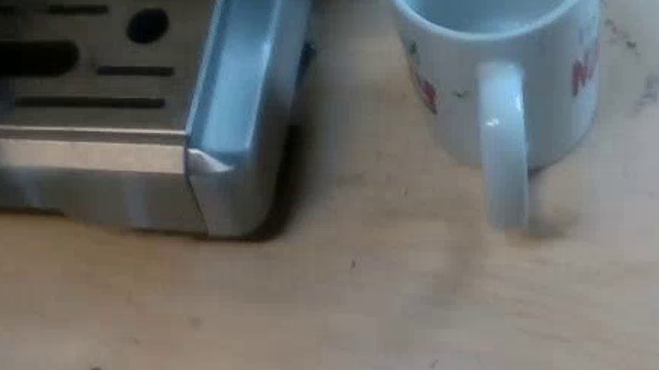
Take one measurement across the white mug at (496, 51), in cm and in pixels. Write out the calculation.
Real span: about 7.7 cm
Opposite edges: (405, 51), (599, 51)
Apparent span = 599 - 405 = 194 px
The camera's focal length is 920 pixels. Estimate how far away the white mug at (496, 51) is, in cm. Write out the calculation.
Depth = focal length * real span / apparent span = 920 * 7.7 / 194 = 36.5 cm
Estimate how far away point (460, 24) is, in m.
0.407
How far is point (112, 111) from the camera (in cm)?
38.3
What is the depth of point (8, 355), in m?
0.407
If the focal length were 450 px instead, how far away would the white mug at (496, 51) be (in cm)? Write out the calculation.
Depth = focal length * real span / apparent span = 450 * 7.7 / 194 = 17.9 cm
